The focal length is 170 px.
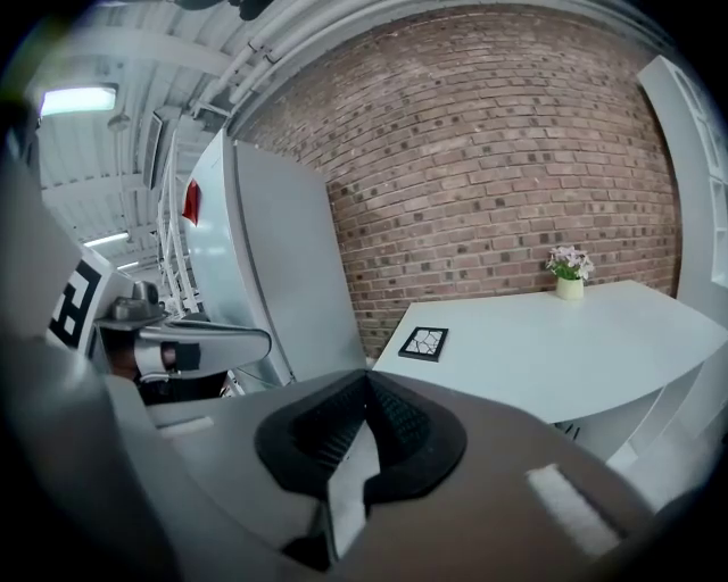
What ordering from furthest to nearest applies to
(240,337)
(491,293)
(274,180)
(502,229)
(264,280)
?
(491,293), (502,229), (274,180), (264,280), (240,337)

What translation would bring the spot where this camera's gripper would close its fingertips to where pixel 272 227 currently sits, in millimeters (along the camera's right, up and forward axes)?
(-307, 252, 403)

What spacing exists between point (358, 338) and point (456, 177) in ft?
3.077

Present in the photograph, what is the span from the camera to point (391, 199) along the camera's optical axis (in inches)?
29.46

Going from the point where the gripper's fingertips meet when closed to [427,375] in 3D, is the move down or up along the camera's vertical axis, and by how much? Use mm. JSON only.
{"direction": "down", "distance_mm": 148}

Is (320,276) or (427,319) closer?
(427,319)

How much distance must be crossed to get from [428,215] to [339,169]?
532 millimetres

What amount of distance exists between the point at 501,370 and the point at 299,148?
1.394m

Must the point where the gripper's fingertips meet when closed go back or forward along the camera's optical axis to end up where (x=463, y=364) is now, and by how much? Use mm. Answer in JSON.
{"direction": "forward", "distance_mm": 247}

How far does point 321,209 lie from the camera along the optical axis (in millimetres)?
753

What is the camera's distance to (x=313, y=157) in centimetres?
84.4

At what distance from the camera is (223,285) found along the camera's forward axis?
0.450 m

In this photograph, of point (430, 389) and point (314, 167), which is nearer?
point (430, 389)

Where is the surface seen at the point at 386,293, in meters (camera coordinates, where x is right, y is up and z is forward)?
(0.100, -0.032, 0.901)

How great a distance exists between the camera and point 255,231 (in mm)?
451

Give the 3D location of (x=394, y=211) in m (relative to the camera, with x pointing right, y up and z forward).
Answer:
(0.126, 0.357, 0.763)

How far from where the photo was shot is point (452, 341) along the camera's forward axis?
450 mm

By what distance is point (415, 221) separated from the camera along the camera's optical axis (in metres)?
0.734

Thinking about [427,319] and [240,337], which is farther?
[427,319]

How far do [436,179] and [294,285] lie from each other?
0.728 metres

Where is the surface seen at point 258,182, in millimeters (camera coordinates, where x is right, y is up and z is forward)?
(-354, 345, 454)

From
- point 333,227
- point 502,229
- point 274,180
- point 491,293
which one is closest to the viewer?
point 274,180

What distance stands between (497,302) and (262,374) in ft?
3.016

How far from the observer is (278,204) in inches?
20.84

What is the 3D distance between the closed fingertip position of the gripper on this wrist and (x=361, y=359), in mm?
928

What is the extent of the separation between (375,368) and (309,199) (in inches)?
27.90

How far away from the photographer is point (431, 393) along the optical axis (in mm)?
65
